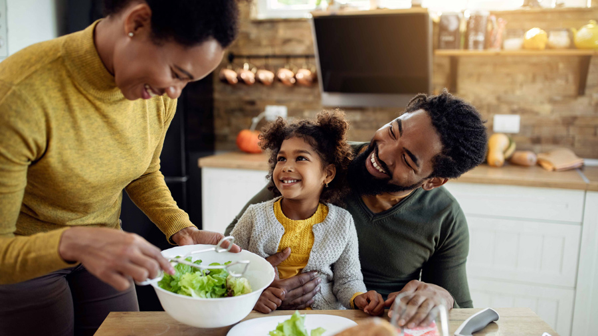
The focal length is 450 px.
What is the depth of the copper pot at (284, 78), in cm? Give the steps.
Endpoints: (276, 76), (294, 76)
Real size ≈ 12.1 cm
Apparent size = 294 - 276 = 18 px
Depth = focal length × real size / apparent size = 450 × 12.1 / 18 = 302.5 cm
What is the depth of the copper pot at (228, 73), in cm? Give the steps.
Endpoints: (218, 74), (237, 74)
Real size ≈ 13.2 cm
Apparent size = 237 - 218 = 19 px
Depth = focal length × real size / apparent size = 450 × 13.2 / 19 = 312.6 cm
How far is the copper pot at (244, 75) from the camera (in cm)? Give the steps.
Endpoints: (239, 68), (254, 83)
Real size ≈ 14.2 cm
Apparent size = √((254 - 239)² + (83 - 68)²) = 21 px
Depth = focal length × real size / apparent size = 450 × 14.2 / 21 = 304.3 cm
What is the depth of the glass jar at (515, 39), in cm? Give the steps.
Endpoints: (503, 39), (523, 39)
Real size ≈ 11.4 cm
Apparent size = 523 - 503 = 20 px
Depth = focal length × real size / apparent size = 450 × 11.4 / 20 = 256.5 cm
